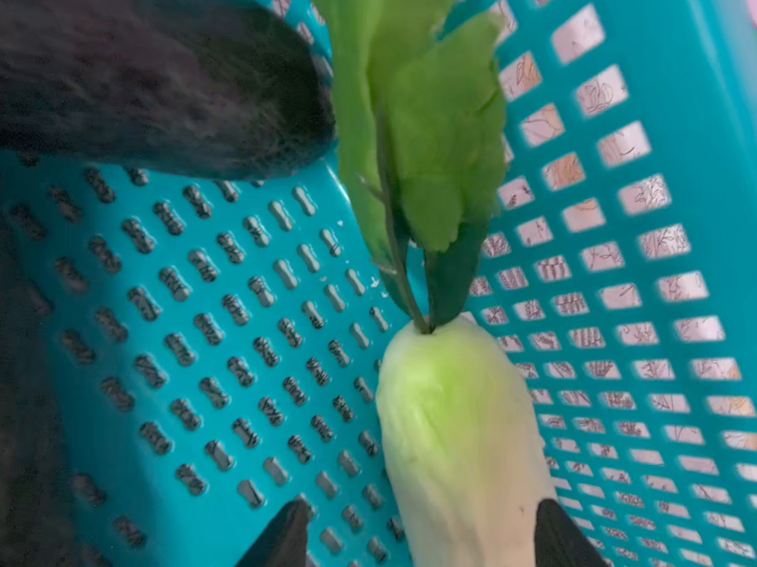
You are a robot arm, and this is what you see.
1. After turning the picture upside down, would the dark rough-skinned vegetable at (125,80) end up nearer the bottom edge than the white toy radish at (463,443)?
Yes.
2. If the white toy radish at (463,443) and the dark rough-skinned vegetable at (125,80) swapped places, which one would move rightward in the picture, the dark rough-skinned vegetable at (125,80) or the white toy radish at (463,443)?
The dark rough-skinned vegetable.
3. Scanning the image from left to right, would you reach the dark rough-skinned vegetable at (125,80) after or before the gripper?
Before.
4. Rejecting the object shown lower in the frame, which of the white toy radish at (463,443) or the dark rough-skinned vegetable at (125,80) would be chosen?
The dark rough-skinned vegetable.
